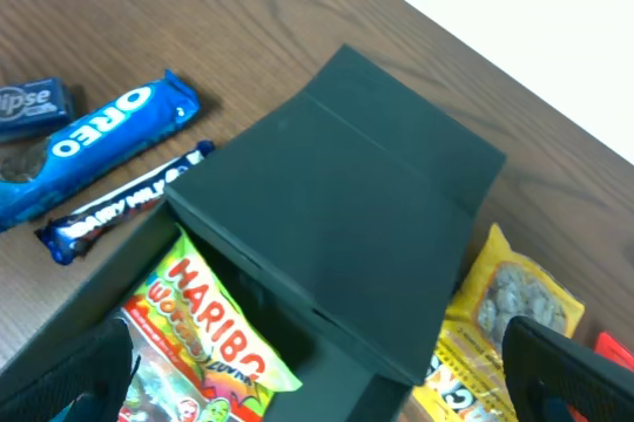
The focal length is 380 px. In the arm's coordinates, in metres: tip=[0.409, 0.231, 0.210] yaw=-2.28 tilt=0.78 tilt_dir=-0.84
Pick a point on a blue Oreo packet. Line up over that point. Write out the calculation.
Blue Oreo packet: at (18, 189)
Going straight down, the gripper lands at: (277, 347)
Offset right in the picture: about -0.189 m
Offset up in the picture: about 0.103 m
Picture right, in the arm's axes = (cos(yaw), sin(yaw)) = (cos(-2.28), sin(-2.28)) = (-0.651, -0.759)
Picture up, in the arm's axes = (-sin(yaw), cos(yaw)) = (0.759, -0.651)
Move = offset right * picture right + offset up * picture up = -0.189 * (-0.651, -0.759) + 0.103 * (0.759, -0.651) = (0.201, 0.076) m
New position = tip + move = (0.409, 0.231) + (0.201, 0.076) = (0.610, 0.307) m
Distance to move = sqrt(0.201^2 + 0.076^2) = 0.215 m
Lined up before the move (within 0.02 m)? 0.215 >= 0.02, so no
